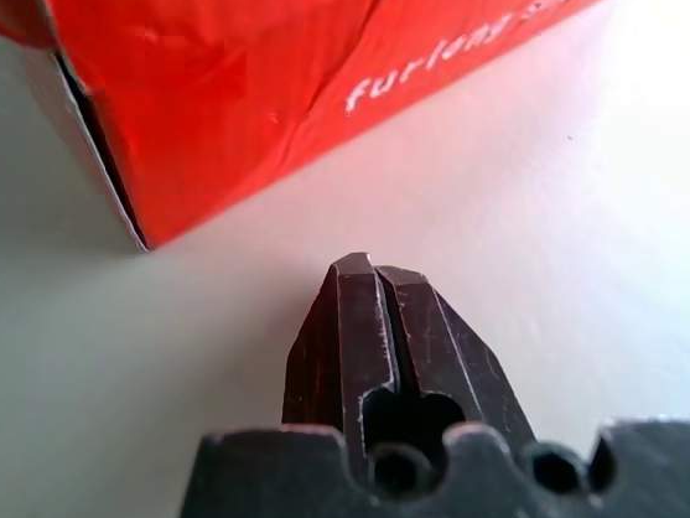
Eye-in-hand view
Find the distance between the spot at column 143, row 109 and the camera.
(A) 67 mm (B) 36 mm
(A) 67 mm
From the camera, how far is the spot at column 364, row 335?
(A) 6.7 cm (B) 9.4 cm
(A) 6.7 cm
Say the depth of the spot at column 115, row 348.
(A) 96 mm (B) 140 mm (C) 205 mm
(A) 96 mm
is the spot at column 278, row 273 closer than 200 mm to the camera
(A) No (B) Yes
(B) Yes
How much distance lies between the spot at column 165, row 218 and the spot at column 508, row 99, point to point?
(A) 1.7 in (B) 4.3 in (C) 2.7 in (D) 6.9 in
(B) 4.3 in
